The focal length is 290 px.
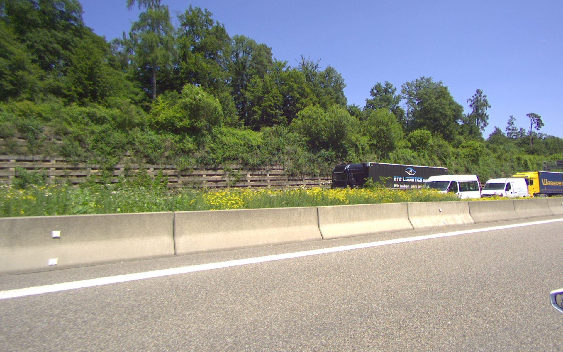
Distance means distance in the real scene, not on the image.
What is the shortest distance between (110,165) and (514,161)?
78546mm

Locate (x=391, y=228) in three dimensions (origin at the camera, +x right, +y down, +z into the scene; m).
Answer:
(3.21, 1.43, 8.54)

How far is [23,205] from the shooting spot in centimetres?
499

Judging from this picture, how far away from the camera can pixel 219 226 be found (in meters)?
6.10

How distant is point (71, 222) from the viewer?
4.86 meters

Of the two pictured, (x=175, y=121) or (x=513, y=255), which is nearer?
(x=513, y=255)

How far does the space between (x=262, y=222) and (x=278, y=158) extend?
2742 cm

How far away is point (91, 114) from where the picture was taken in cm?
2562

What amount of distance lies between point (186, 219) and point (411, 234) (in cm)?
590

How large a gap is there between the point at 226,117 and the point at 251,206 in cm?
4391

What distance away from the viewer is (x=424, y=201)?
967cm

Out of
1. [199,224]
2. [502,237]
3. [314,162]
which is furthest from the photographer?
[314,162]

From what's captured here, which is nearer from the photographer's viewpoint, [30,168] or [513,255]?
[513,255]

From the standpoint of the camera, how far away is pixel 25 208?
511 cm

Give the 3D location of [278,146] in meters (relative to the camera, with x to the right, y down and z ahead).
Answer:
(-0.61, -3.62, 34.03)

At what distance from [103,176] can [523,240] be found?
2740 cm

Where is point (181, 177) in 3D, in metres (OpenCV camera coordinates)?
(-9.78, -0.11, 27.75)

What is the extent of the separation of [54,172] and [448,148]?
54667mm

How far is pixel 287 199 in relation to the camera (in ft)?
25.6

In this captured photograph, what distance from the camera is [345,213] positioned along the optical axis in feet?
26.0

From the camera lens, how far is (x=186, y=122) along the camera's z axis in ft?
93.8

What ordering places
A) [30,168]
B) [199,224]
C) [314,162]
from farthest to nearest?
1. [314,162]
2. [30,168]
3. [199,224]

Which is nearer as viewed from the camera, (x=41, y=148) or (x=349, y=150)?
(x=41, y=148)
